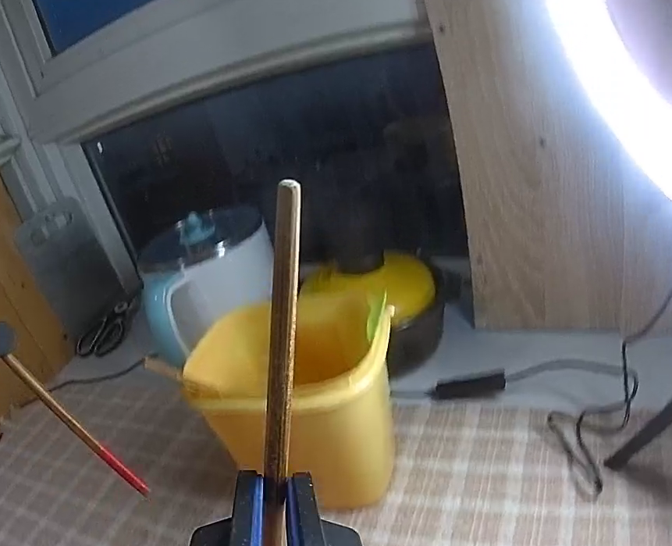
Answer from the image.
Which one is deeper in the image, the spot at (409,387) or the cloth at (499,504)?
the spot at (409,387)
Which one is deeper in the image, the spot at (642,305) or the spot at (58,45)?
the spot at (58,45)
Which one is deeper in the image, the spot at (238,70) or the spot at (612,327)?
the spot at (238,70)
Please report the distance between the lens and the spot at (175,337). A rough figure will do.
0.51 metres
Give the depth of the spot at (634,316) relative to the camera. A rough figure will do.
0.46 metres
